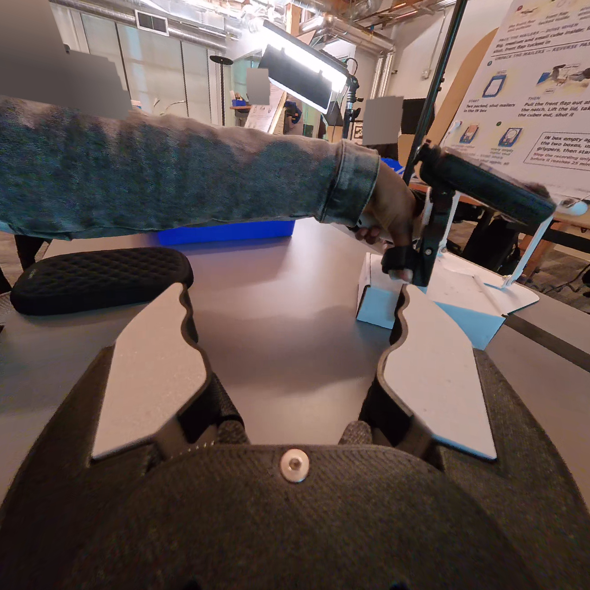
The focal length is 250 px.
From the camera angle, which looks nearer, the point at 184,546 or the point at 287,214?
the point at 184,546

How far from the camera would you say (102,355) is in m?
0.079

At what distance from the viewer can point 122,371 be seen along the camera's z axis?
0.073 meters

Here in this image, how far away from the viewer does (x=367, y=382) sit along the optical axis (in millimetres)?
241

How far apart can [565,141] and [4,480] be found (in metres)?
0.636

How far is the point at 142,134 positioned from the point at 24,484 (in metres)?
0.237

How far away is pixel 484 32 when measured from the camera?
3.496 metres

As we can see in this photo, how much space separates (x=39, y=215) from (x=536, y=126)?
59.4 centimetres

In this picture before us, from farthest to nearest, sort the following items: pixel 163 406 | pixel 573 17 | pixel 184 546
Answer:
pixel 573 17 → pixel 163 406 → pixel 184 546

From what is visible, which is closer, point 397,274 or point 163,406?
point 163,406

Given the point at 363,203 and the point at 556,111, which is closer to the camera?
the point at 363,203

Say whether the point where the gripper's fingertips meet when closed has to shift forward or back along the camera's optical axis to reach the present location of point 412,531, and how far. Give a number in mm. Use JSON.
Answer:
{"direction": "back", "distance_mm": 103}

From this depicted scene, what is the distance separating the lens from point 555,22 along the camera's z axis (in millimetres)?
337

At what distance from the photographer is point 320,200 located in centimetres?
24.9

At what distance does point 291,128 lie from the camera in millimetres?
3960

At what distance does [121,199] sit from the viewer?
21.4 cm

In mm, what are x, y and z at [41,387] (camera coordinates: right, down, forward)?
(-202, 74, 198)

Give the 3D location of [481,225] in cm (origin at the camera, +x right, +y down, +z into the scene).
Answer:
(130.6, -48.6, 172.9)

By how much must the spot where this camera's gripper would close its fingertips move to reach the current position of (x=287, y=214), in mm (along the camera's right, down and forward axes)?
(-8, -76, 117)

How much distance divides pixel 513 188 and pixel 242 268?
338mm

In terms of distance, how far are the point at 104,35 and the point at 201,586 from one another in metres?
7.773

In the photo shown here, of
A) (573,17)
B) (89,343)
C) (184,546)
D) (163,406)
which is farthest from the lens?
(573,17)

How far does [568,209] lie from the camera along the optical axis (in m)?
0.309

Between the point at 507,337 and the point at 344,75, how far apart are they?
814 millimetres

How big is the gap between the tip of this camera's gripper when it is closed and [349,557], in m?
0.117

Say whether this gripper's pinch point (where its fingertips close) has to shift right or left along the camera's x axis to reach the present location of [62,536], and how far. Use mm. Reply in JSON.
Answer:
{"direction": "left", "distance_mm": 41}

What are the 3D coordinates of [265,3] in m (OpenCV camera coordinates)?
(-0.478, -4.705, 3.991)
